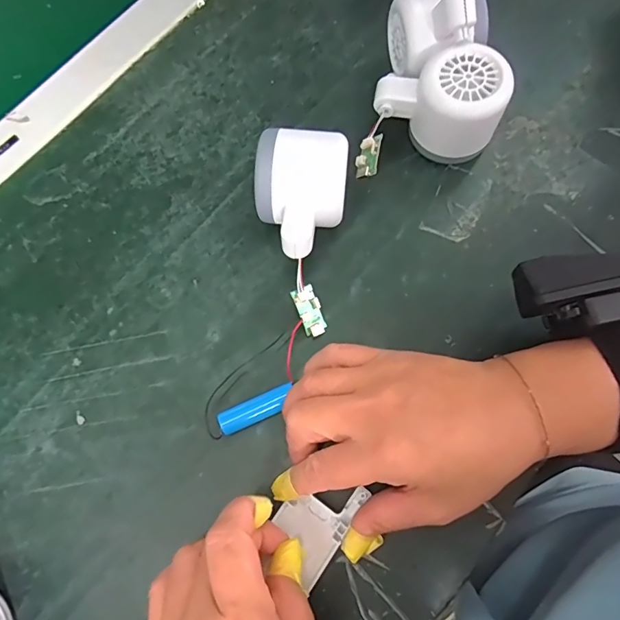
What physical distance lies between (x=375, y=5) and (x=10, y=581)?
47.3cm

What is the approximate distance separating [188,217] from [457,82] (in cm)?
19.9

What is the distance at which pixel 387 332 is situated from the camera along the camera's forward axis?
11.44 inches

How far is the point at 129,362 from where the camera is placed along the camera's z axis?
0.972 ft

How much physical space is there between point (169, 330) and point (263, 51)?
0.772 ft

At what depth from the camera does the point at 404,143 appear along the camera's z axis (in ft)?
1.083

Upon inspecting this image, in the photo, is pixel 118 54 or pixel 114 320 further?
pixel 118 54

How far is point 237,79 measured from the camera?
1.160 ft

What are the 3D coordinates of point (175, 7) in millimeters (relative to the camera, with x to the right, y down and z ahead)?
(-111, -248, 371)

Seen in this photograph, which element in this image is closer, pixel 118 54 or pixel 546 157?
pixel 546 157

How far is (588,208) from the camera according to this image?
30.9 centimetres

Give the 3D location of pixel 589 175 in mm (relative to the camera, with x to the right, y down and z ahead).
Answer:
(195, -94, 315)

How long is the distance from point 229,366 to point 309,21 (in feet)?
0.939

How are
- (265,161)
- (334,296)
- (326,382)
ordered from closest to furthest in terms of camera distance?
(326,382) < (265,161) < (334,296)

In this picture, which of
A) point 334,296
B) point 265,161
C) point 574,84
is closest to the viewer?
point 265,161

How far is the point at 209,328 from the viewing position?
30.1cm

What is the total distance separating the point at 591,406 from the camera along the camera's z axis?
0.721 feet

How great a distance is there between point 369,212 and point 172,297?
14.9cm

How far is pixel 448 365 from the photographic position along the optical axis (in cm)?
24.2

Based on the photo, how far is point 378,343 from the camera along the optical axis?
11.37 inches

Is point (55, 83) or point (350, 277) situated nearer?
point (350, 277)

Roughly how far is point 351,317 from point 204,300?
0.328 ft

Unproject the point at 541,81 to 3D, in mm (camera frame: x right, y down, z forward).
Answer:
(175, -173, 342)
